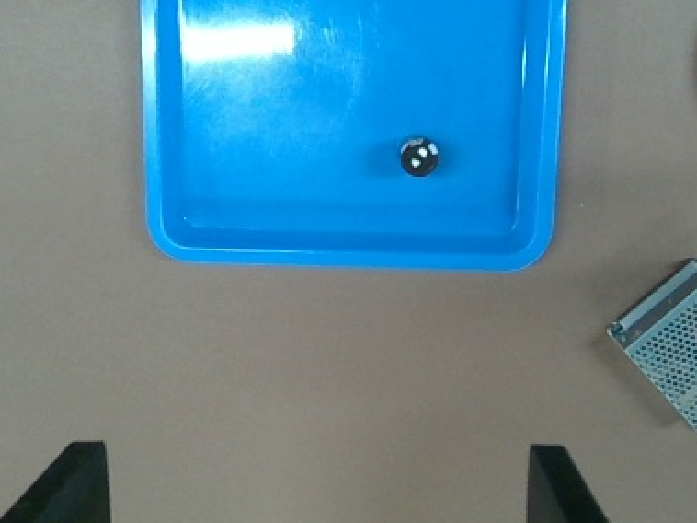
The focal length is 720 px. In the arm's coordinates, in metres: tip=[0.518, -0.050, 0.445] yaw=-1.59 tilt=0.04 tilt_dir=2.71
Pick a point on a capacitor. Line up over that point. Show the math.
Capacitor: at (416, 155)
Where the gripper would land: (360, 219)
Error right in the image ~ 0.046 m
Error up in the image ~ 0.055 m
Image right, in the arm's axes = (cos(yaw), sin(yaw)) = (cos(-1.59), sin(-1.59)) = (-0.019, -1.000)
Image up, in the arm's axes = (-sin(yaw), cos(yaw)) = (1.000, -0.019)
Move = error right * image right + error up * image up = 0.046 * (-0.019, -1.000) + 0.055 * (1.000, -0.019) = (0.054, -0.047) m
Target = tip + move = (0.518, -0.050) + (0.054, -0.047) = (0.572, -0.097) m
Length of the move = sqrt(0.054**2 + (-0.047)**2) = 0.072 m
Lined up before the move (within 0.02 m)? 0.072 >= 0.02, so no
